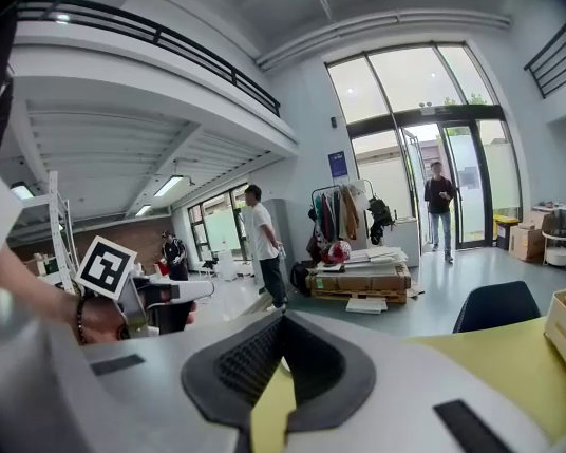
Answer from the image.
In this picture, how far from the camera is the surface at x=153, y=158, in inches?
87.2 in
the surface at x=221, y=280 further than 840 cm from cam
no
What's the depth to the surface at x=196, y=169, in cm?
325.4 cm
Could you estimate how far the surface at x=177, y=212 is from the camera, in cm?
529.3 cm
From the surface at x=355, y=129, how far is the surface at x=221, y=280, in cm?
491.1 cm
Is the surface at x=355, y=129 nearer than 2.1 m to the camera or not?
no
